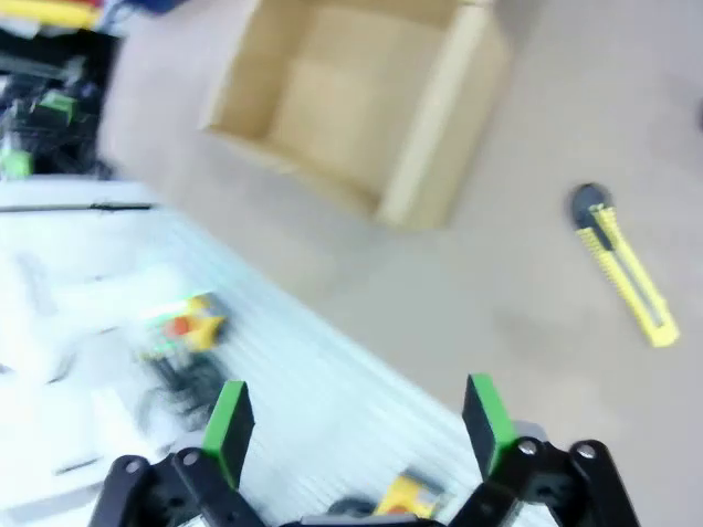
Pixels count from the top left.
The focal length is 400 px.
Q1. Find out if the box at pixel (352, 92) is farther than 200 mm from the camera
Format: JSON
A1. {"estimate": true}

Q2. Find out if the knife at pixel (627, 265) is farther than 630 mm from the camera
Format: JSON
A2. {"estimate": false}

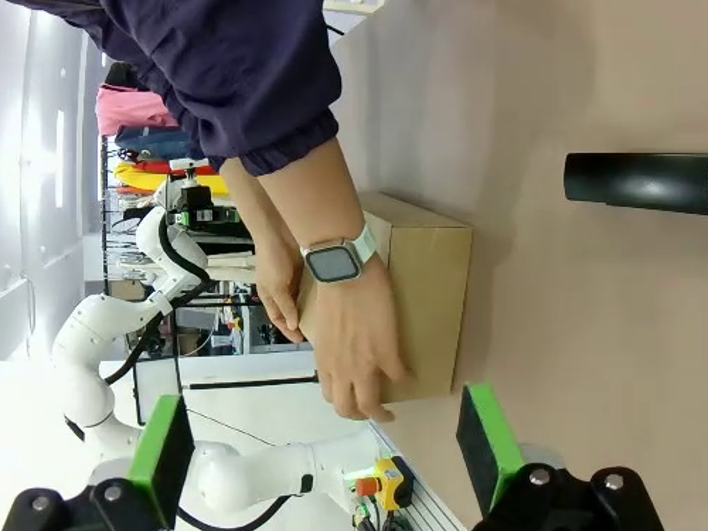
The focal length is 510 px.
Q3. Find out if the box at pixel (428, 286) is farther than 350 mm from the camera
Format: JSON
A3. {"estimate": true}

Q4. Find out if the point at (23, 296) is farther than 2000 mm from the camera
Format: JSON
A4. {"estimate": true}

